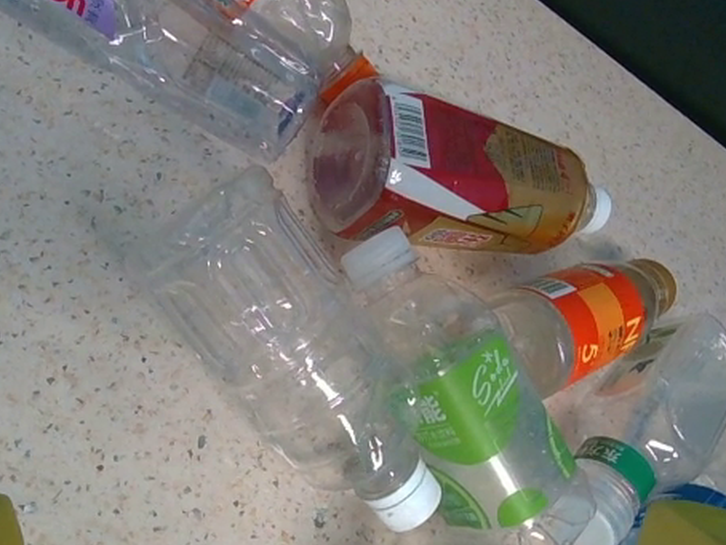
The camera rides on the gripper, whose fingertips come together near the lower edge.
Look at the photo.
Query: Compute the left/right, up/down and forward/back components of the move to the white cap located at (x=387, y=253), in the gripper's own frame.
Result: 2.6 cm to the right, 3.5 cm down and 19.1 cm forward
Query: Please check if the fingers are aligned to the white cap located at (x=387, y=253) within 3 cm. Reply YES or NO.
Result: NO
